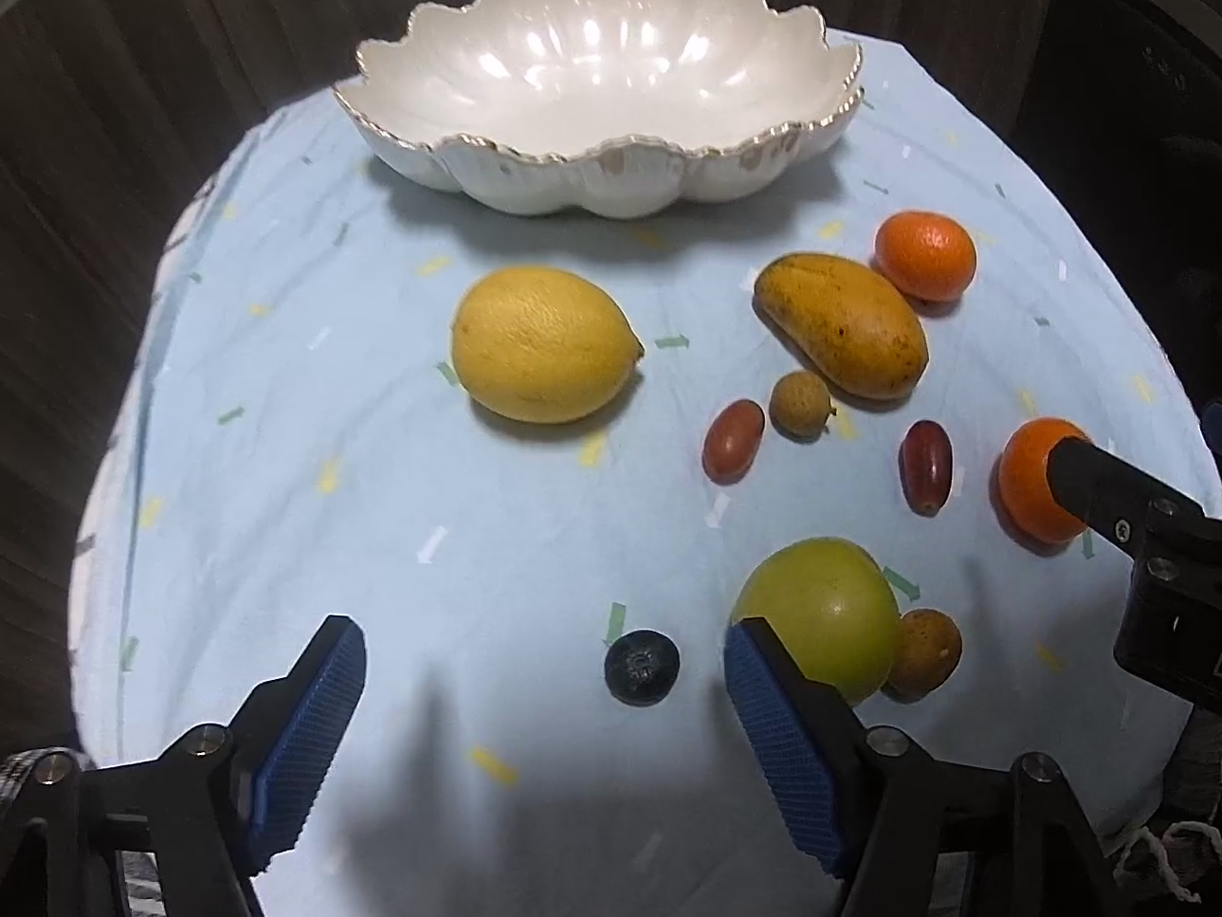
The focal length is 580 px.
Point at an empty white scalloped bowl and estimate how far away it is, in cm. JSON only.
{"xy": [608, 103], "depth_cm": 30.8}
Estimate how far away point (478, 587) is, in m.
0.184
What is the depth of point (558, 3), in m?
0.317
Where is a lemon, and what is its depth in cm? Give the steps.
Position in the image: (541, 345)
Edges: (460, 302), (621, 394)
Size in the image = √((621 - 460)² + (394 - 302)²) = 185 px
True size ≈ 6.1 cm
Distance = focal length · true size / size in the image = 580 · 6.1 / 185 = 19.1 cm
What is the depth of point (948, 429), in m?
0.186
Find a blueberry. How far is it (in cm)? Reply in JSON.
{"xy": [643, 668], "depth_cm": 15.6}
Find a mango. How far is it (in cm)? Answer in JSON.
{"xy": [840, 326], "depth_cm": 18.2}
